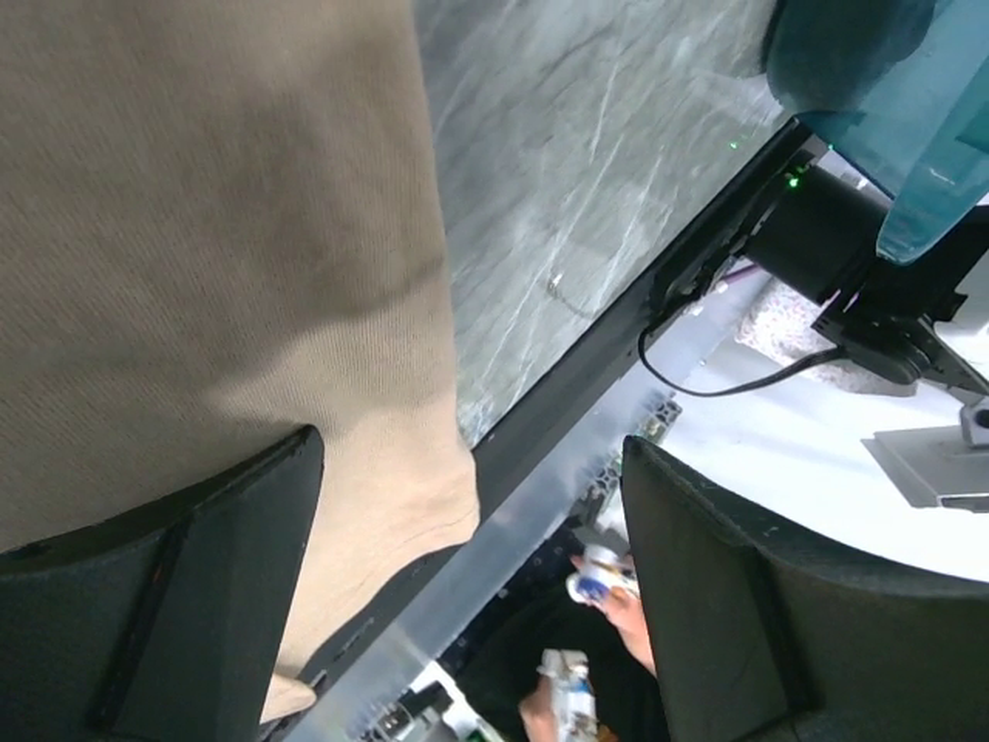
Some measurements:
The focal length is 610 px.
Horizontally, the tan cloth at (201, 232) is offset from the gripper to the left.
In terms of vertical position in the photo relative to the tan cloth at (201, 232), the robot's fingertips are further down.
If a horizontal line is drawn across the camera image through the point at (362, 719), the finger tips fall above it.
